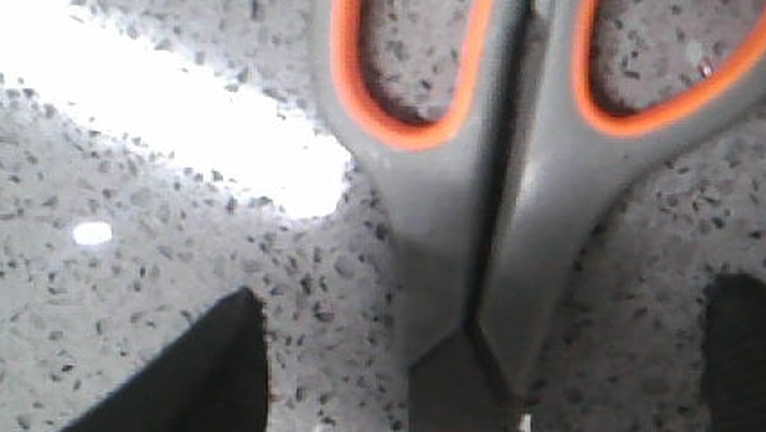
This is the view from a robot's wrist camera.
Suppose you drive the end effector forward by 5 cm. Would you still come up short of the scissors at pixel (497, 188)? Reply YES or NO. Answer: NO
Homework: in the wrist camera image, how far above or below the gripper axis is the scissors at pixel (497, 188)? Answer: The vertical component of the scissors at pixel (497, 188)'s offset from the gripper axis, in the wrist image, is 0.9 cm up.
